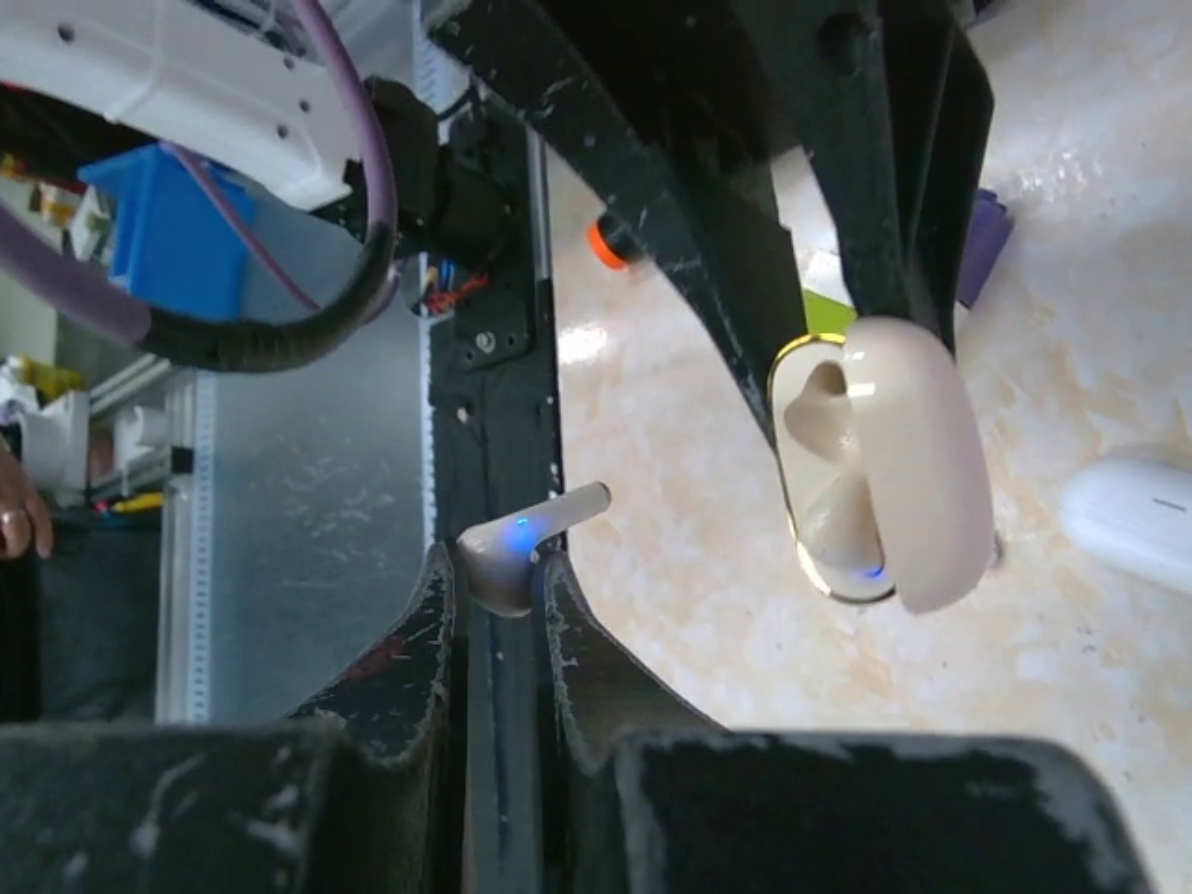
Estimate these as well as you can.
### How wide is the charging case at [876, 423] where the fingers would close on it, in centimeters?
About 3.7 centimeters

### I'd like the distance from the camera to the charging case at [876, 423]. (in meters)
About 0.130 meters

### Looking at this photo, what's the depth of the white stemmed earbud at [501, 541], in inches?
About 5.4 inches

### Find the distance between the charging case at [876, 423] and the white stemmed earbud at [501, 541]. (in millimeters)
About 64 millimeters

